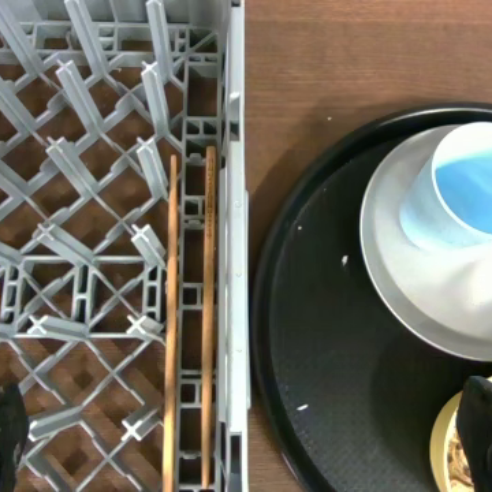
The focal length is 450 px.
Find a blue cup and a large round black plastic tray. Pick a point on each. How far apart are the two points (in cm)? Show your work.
Blue cup: pixel (480, 198), depth ≈ 30.8 cm
Large round black plastic tray: pixel (358, 384), depth ≈ 32.4 cm
Offset across the image ≈ 15.7 cm
Depth offset = 32.4 − 30.8 = 1.6 cm
Straight-line distance = √(offset across the image² + depth offset²) = √(15.7² + 1.6²) = 15.8 cm
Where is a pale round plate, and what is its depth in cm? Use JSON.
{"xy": [468, 294], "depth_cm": 34.4}
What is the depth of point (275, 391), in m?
0.315
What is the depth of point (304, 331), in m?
0.331
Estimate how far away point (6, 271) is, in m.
0.318
